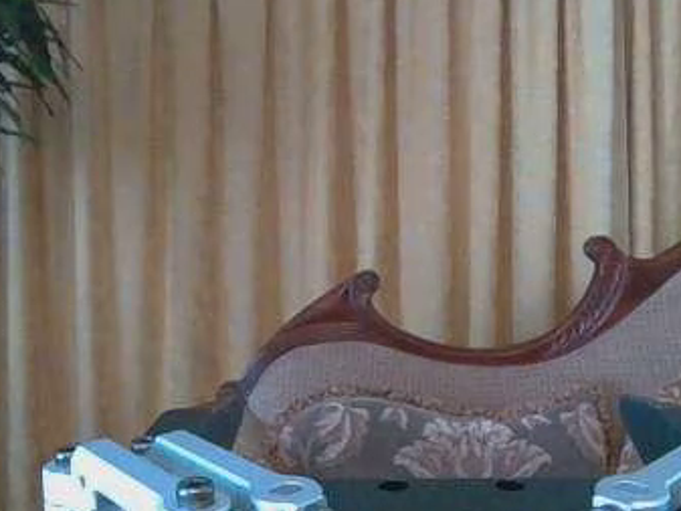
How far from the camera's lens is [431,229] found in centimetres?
236.8

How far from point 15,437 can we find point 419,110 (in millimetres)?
1538

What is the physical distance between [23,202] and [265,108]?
76.8 cm

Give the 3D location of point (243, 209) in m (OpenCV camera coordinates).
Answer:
(-0.286, -0.141, 2.400)

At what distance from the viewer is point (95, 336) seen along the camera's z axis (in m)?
2.420

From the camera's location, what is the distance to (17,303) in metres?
2.402

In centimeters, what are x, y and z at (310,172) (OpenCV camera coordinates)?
(-8.7, -24.8, 237.4)

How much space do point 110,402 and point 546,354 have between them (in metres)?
1.328

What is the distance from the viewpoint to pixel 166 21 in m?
2.355

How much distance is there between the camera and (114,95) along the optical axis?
93.65 inches

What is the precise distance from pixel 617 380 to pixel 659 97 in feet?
3.287

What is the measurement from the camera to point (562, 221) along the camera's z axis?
7.636 feet

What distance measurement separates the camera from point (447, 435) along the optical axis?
1613 millimetres

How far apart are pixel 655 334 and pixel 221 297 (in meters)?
1.258

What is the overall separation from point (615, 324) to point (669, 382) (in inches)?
7.21

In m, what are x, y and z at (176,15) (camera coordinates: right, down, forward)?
(-0.480, -0.711, 2.353)

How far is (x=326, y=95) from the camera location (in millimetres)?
2355

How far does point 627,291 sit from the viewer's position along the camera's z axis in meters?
1.852
